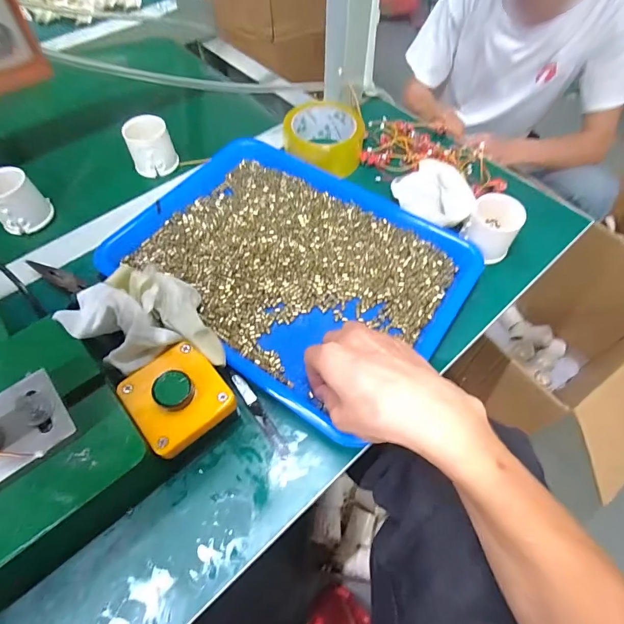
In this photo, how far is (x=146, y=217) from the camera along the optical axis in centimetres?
43.0

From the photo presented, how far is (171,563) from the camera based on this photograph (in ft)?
0.96

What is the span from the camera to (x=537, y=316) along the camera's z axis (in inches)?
41.92

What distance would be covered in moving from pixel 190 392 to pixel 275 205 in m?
0.25

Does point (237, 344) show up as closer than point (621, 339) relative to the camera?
Yes

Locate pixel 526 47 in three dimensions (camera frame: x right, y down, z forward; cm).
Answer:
(45.7, -56.5, 84.1)

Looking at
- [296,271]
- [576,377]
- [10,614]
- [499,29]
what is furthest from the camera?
[576,377]

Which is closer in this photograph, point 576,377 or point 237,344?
point 237,344

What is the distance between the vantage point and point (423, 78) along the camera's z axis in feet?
3.22

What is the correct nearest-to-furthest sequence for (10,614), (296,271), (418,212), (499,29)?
(10,614) < (296,271) < (418,212) < (499,29)

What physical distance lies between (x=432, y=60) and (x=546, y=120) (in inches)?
14.87

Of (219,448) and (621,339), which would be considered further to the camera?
(621,339)

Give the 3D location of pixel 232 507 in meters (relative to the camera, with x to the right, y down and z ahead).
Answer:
(-0.062, 0.154, 0.311)

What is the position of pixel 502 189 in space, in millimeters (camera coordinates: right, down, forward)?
(230, -148, 476)

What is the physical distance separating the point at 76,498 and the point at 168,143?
40.3cm

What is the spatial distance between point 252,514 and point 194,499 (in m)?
0.05

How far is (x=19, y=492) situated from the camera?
256 mm

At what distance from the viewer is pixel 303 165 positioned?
0.49 metres

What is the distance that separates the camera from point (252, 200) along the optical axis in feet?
1.53

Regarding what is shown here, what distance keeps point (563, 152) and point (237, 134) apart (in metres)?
0.72

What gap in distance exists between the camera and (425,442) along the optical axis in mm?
243

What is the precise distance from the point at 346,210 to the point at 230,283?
159 millimetres

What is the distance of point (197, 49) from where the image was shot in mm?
806
